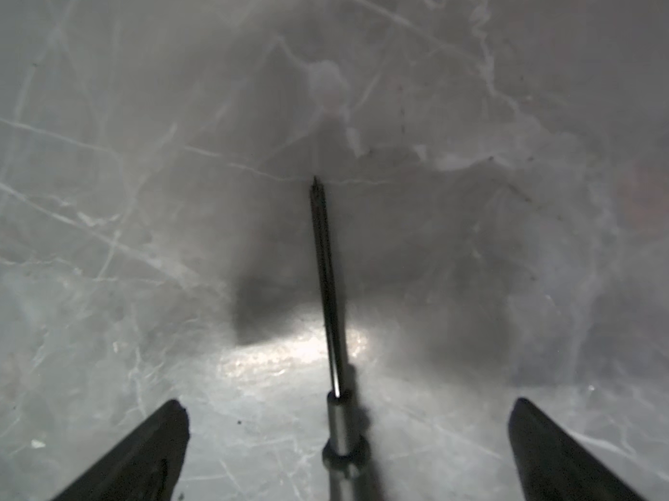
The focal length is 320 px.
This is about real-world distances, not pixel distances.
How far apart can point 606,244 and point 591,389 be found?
1.73 inches

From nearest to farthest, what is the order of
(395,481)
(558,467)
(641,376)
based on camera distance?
(558,467) < (641,376) < (395,481)

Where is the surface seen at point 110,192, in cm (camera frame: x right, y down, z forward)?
(-7.1, -1.7, 10.3)

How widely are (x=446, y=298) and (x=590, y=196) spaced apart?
0.151 ft

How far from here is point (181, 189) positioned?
100mm

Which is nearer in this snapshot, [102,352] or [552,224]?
[552,224]

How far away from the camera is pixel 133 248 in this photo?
0.108m

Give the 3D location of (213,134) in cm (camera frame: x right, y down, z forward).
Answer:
(-3.5, -3.2, 9.4)

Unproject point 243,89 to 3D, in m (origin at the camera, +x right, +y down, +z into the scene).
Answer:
(-0.025, -0.042, 0.089)

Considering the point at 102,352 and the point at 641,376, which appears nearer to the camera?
the point at 641,376

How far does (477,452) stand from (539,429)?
38 mm

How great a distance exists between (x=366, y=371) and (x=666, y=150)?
101 millimetres

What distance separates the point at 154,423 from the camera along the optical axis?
8.4 cm

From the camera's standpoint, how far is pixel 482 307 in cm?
9.8

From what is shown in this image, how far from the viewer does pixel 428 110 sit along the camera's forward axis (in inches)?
3.32

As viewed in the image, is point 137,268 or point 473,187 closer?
point 473,187

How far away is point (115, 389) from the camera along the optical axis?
12.6 centimetres

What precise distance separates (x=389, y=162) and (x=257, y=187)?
0.039 meters

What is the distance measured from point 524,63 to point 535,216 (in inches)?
1.48

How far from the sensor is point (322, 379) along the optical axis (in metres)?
0.113

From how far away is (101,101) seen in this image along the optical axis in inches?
3.75

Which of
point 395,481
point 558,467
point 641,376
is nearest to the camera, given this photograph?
point 558,467

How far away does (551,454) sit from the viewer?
0.250ft
